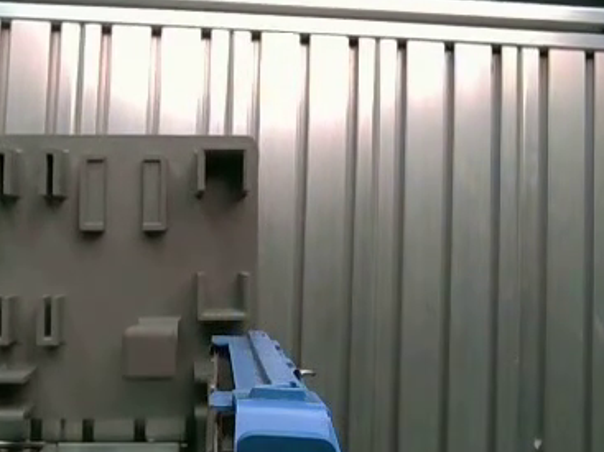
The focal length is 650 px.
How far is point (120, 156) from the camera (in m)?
0.502
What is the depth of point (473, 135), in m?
0.529
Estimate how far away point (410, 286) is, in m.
0.520
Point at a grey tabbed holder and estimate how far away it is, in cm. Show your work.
Location: (122, 237)
Edge pixels: (117, 441), (124, 137)
Apparent size = sqrt((124 - 117)^2 + (441 - 137)^2) = 304 px
Physical size: about 23.5 cm
Distance = focal length * physical size / apparent size = 650 * 23.5 / 304 = 50.2 cm
